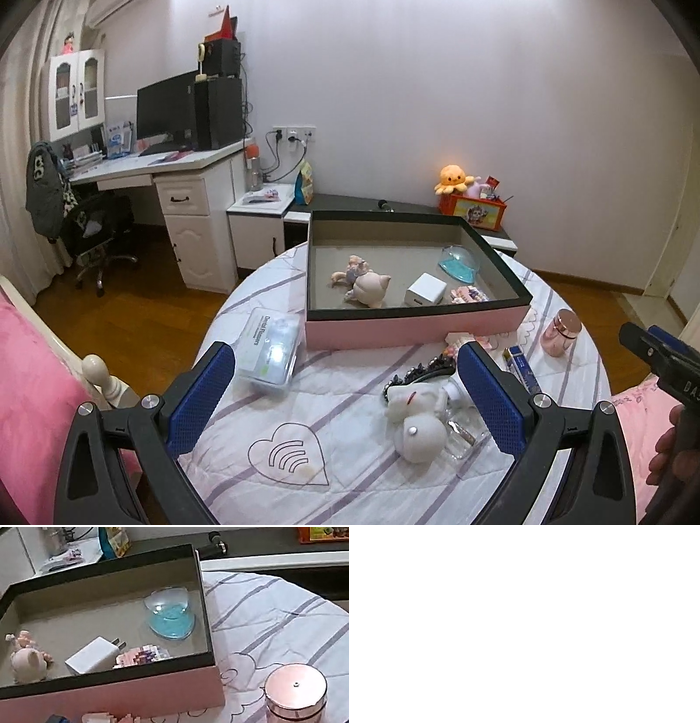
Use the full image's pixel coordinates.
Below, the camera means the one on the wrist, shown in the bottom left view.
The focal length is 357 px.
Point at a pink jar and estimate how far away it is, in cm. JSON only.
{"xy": [295, 706], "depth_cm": 22.9}
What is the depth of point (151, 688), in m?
0.29
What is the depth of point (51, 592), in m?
0.48
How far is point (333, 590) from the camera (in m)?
1.17
